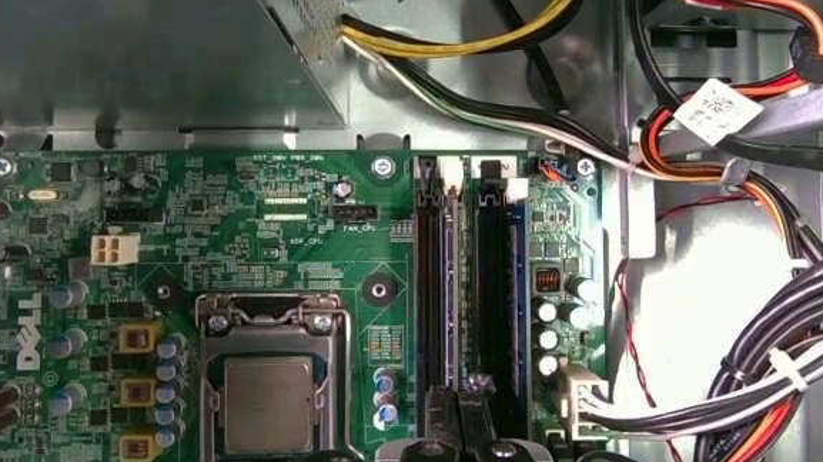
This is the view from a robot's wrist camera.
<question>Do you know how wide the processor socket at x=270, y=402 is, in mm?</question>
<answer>31</answer>
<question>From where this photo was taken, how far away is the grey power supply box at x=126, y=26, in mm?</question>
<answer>93</answer>
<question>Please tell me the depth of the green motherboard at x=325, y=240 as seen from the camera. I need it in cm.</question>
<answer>20.1</answer>
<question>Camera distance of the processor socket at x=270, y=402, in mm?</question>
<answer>191</answer>
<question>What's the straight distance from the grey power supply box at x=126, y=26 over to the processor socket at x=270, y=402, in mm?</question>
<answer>140</answer>
